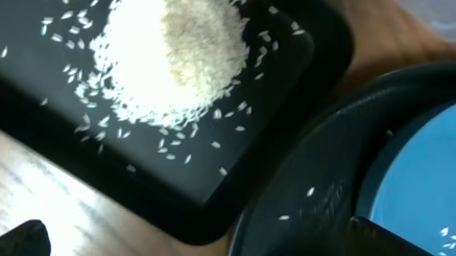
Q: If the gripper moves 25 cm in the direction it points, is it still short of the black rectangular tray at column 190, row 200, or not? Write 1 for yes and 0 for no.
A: 0
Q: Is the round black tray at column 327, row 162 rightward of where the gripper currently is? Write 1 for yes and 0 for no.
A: 1
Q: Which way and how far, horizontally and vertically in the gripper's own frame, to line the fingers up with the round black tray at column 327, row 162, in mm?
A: Right 107 mm, then down 83 mm.
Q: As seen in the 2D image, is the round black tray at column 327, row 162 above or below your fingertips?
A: Above.
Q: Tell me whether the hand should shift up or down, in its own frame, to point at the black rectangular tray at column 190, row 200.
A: Down.
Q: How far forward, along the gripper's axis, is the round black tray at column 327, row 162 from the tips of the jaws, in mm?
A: 161 mm.
